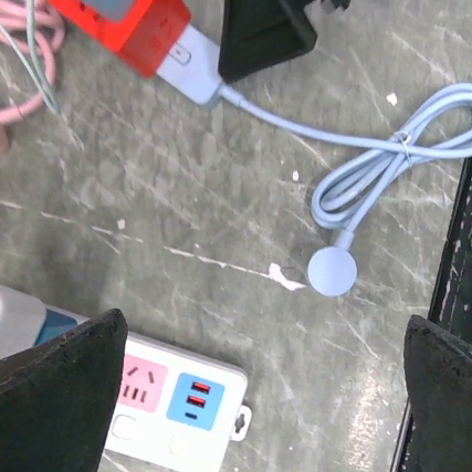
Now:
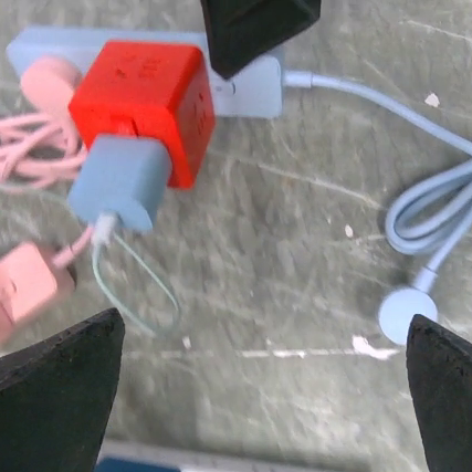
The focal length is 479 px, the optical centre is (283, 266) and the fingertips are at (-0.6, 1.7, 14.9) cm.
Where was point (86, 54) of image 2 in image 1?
out of view
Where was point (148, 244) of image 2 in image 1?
[115, 127]
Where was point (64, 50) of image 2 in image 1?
out of view
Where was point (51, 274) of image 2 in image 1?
out of view
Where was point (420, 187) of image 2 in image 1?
[344, 168]
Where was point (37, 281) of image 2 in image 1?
out of view
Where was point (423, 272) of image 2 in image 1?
[344, 233]
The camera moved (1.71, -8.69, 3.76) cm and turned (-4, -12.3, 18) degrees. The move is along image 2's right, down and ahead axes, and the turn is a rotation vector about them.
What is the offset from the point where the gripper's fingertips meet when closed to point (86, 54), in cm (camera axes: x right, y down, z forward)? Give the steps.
Match in image 1: out of view, so can't triangulate
Depth by eye ≈ 30.0 cm
Right of the camera ≈ -12.5 cm
Down from the camera ≈ -13.4 cm
Offset = (right, down, depth) - fingertips = (-12.5, -13.4, 30.0) - (-0.6, 1.7, 14.9) = (-11.9, -15.1, 15.1) cm
Between the fingers? no
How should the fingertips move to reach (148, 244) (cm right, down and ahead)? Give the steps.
Match in image 1: (115, 127)
Lens distortion: small
With the camera's turn undone = (115, 127) rotated by (4, 12.3, -18) degrees = (183, 141)
Disparity in y = 141 - 244 = -103 px
Pixels from centre = 141 - 266 = -125 px
Depth = (focal length * move down - pixels from centre * move ahead) / disparity = (479 * (-8.69) - (-125) * 3.76) / (-103) = (-4162.51 - (-470)) / (-103) = -3692.51 / (-103) = 35.8 cm
Right of the camera = (x - centre x) * depth / focal length = (148 - 283) * 35.8 / 479 = -10.1 cm
Down from the camera = (y - centre y) * depth / focal length = (244 - 266) * 35.8 / 479 = -1.6 cm
Offset = (right, down, depth) - fingertips = (-10.1, -1.6, 35.8) - (-0.6, 1.7, 14.9) = (-9.5, -3.3, 20.9) cm
Between the fingers? no
